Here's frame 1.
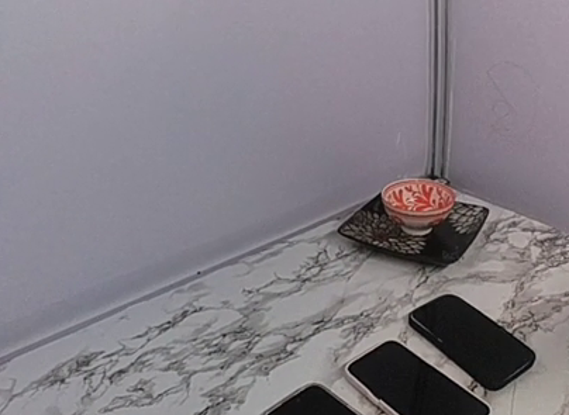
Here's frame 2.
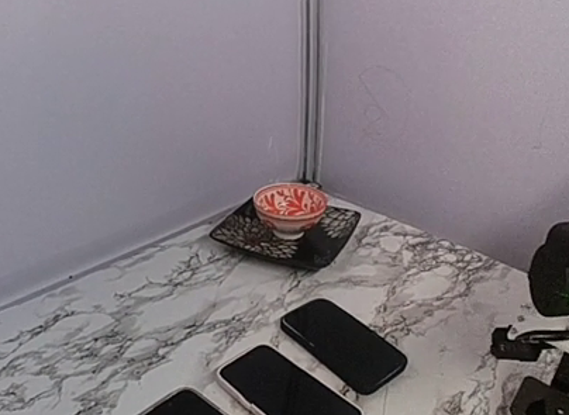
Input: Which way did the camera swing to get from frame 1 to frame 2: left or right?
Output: right
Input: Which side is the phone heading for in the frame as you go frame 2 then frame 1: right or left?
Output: right
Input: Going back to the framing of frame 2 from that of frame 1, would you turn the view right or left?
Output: right
